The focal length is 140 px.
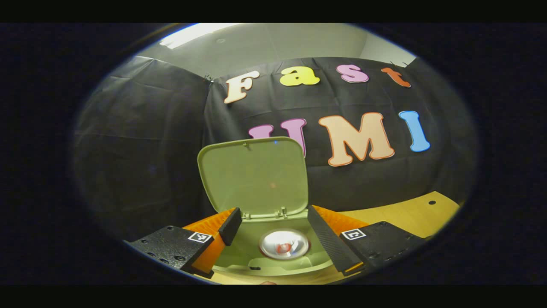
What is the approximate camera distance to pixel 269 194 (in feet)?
0.77

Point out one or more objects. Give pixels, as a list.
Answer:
- green desktop bin [273, 263]
- pop can [284, 244]
- table [410, 214]

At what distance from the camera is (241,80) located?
82.8 centimetres

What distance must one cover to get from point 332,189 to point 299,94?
0.59 m

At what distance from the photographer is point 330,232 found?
8.1cm

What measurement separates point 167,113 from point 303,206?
789 mm

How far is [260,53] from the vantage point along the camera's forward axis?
84.4cm

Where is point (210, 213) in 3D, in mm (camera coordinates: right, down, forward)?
(-391, 409, 699)

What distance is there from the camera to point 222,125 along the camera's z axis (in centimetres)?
76.8

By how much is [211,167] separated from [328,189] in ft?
1.85

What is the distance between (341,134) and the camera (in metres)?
0.55

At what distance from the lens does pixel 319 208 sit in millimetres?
134

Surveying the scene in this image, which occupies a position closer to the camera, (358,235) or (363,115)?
(358,235)

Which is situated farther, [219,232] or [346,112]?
[346,112]

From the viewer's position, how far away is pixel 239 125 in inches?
28.56

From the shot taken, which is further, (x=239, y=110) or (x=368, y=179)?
(x=239, y=110)

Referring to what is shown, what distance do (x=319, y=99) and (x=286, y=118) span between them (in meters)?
0.21

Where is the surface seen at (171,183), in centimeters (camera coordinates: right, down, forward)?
(-50.4, 15.5, 51.1)
